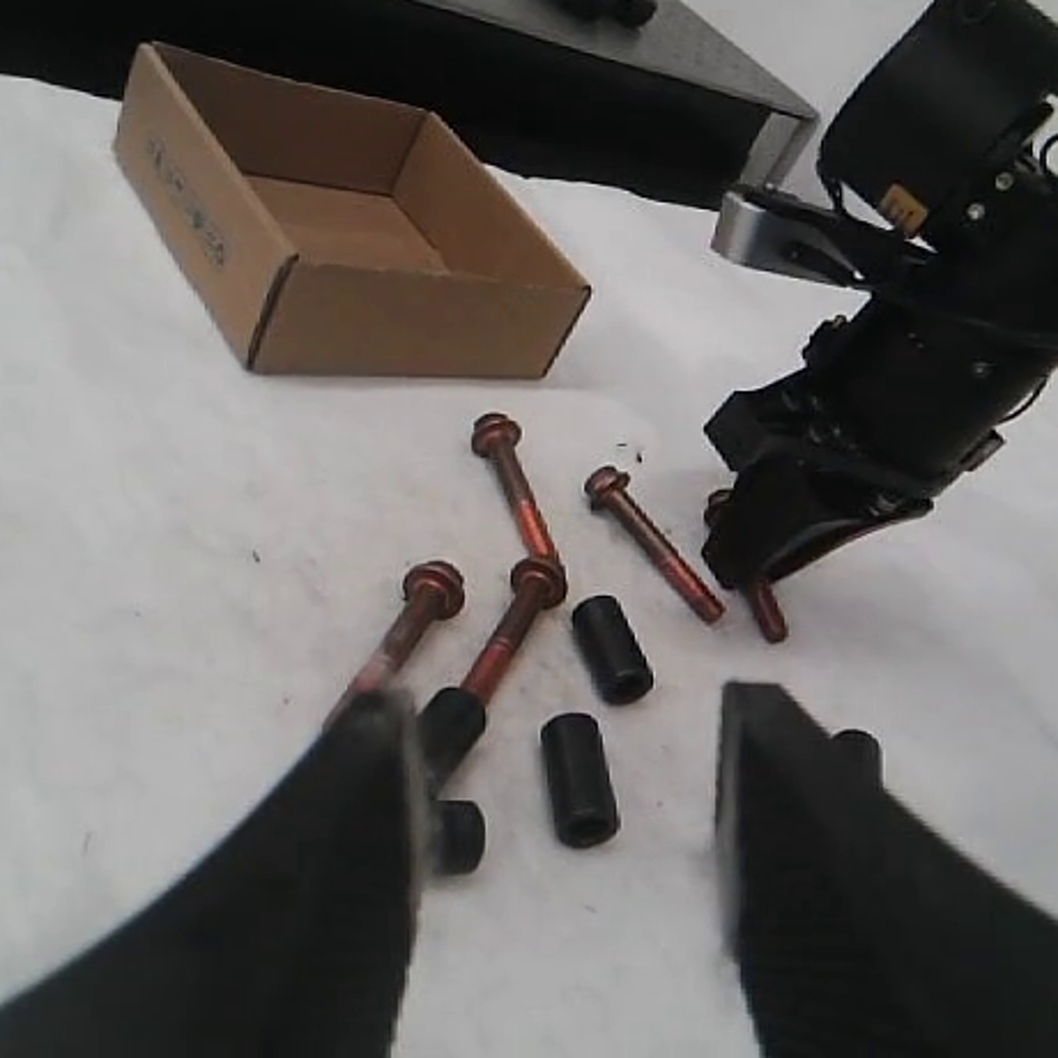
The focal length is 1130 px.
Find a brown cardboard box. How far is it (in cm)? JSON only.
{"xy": [341, 235], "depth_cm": 50.4}
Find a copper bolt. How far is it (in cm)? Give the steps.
Position in the image: (608, 484)
Opposite edges: (592, 474), (723, 606)
Size in pixels = sqrt((723 - 592)^2 + (606 - 474)^2) = 186 px
Actual size ≈ 6.9 cm
Depth = focal length * actual size / size in pixels = 1130 * 6.9 / 186 = 41.9 cm
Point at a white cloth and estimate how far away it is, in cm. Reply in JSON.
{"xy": [111, 553], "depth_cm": 30.3}
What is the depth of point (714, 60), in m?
0.889
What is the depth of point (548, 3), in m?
0.781
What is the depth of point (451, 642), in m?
0.335
